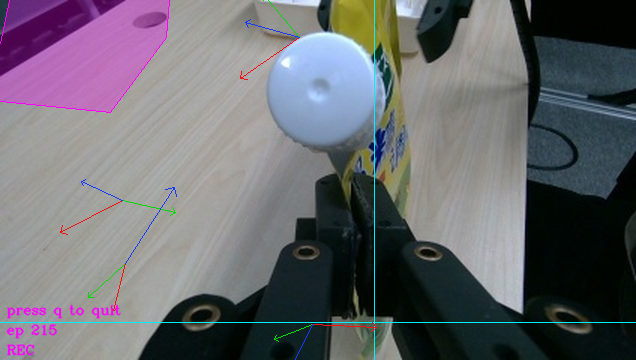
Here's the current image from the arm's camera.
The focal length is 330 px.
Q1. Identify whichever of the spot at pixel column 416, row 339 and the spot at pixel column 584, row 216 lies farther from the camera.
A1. The spot at pixel column 584, row 216

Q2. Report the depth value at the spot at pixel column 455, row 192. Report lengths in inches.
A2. 10.8 inches

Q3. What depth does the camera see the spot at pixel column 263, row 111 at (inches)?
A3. 13.5 inches

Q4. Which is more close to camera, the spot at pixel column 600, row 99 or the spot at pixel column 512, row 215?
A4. The spot at pixel column 512, row 215

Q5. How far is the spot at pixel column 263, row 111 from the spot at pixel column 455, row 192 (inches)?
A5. 8.1 inches

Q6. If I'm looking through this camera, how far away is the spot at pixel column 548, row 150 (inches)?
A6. 47.0 inches

